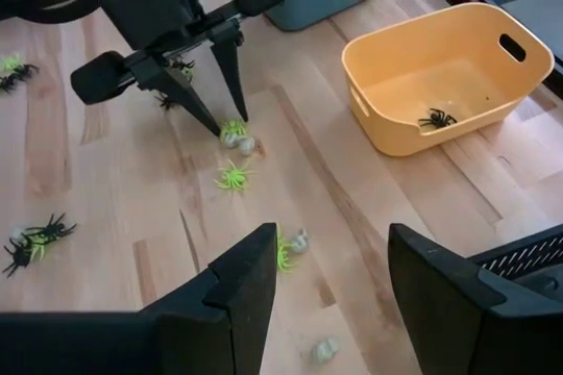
Suppose the small yellow-green spider at [234, 175] is moved to where the black spider at [21, 253] now sits. Which way does it go in the image, right or left?
Answer: left
If the photo is rotated 90 degrees clockwise, which ends up farther right: the black spider at [21, 253] or the small yellow-green spider at [234, 175]?
Answer: the small yellow-green spider
From the camera's view, the space between the small yellow-green spider at [234, 175] and the black spider at [21, 253] lies on which side of the small yellow-green spider at [234, 175], left or right?
Answer: left
